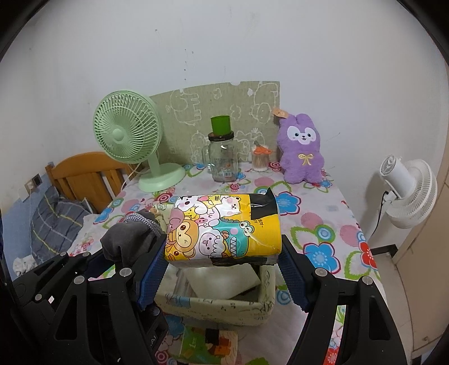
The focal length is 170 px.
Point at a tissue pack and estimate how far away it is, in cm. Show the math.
Position in the image: (224, 227)
Opposite edges: (167, 229), (280, 226)
Span in pixels = √((280 - 167)² + (229 - 226)²) = 113 px
Physical span ≈ 7.0 cm
Distance = focal length × physical span / span in pixels = 170 × 7.0 / 113 = 10.5 cm
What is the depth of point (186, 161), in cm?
65.3
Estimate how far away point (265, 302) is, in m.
0.14
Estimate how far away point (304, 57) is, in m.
0.37
